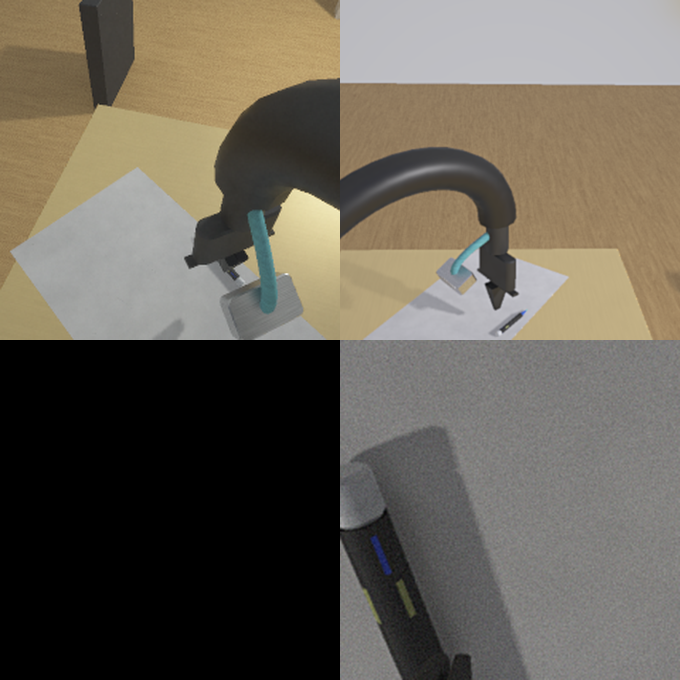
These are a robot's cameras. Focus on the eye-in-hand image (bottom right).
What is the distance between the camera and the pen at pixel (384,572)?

13.8 cm or so.

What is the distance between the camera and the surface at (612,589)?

14.6 cm or so.

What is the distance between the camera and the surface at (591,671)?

15.5 cm or so.

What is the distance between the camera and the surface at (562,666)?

15.6 cm or so.

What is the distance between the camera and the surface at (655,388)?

12.6 cm or so.

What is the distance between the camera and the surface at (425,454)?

13.7 cm or so.

